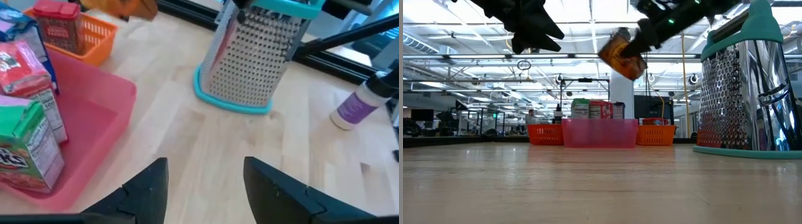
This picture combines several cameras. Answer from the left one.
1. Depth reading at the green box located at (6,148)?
It's about 20.5 centimetres away.
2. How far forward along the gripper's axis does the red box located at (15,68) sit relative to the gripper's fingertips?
13.0 centimetres.
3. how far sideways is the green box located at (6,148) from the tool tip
Probably 16.8 centimetres left.
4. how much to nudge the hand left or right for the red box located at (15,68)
Something like 17.2 centimetres left.
